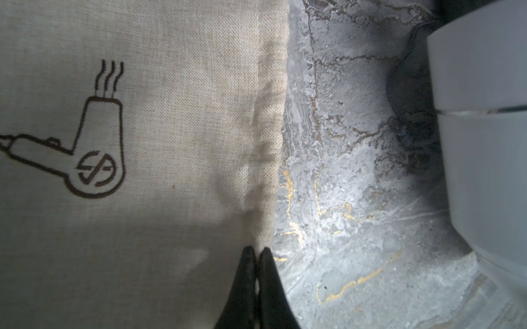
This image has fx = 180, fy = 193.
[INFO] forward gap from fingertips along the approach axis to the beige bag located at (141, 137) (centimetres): 3.1
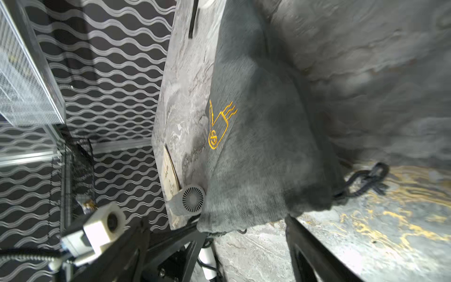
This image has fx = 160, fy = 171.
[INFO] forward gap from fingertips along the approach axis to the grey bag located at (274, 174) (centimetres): 2.8
